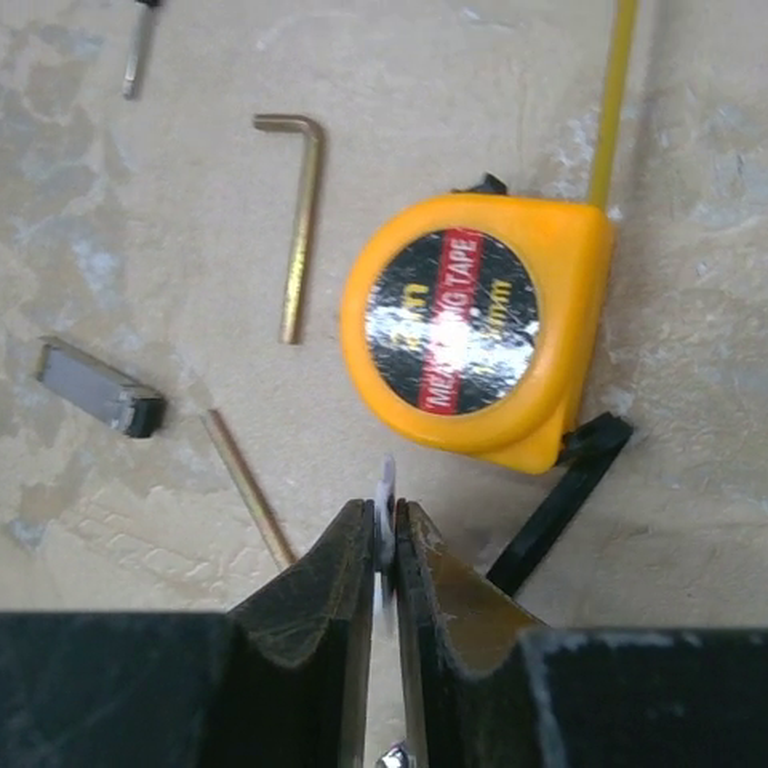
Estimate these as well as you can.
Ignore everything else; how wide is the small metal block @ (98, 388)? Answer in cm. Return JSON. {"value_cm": 1.6}
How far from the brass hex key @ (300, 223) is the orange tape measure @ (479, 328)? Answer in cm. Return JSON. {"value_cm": 6.7}
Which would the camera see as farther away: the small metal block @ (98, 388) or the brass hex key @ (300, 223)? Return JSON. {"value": "small metal block"}
